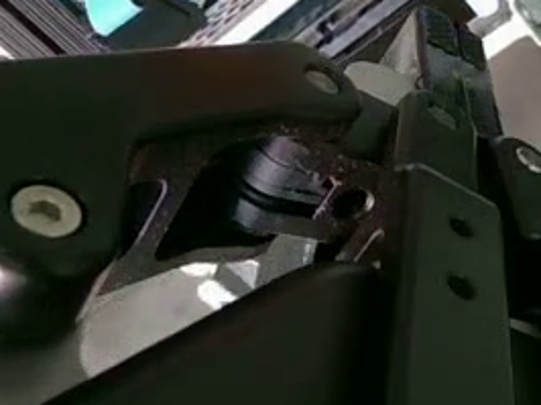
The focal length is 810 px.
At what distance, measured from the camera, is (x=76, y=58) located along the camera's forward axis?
0.312ft

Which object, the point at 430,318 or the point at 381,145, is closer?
the point at 430,318

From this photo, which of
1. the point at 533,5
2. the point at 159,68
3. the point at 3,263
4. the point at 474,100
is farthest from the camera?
the point at 533,5

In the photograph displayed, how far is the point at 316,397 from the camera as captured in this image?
0.074m

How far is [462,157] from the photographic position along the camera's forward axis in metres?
0.114

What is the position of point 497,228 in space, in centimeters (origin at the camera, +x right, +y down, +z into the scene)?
(2.7, 0.3, 9.6)

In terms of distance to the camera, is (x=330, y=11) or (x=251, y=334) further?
(x=330, y=11)

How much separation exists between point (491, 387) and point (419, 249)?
18 millimetres

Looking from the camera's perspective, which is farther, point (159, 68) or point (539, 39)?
point (539, 39)

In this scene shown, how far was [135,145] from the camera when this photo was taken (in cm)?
8.9

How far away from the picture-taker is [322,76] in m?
0.118

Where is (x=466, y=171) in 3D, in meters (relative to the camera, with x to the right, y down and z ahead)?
(0.028, -0.004, 0.111)

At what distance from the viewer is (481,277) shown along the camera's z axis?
3.40 inches

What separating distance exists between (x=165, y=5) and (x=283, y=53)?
0.026 metres

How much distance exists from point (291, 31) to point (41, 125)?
0.120m

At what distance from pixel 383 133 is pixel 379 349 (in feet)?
0.166

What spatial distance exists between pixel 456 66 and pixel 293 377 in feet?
0.284

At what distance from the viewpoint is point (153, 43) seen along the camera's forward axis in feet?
0.454

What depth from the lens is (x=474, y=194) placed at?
0.100m

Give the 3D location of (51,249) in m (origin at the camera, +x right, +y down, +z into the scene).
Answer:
(-0.018, 0.004, 0.073)

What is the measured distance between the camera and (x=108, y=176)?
0.270 feet

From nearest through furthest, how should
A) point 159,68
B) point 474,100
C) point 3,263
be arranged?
point 3,263 < point 159,68 < point 474,100

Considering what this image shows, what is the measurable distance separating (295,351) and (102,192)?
0.024 metres
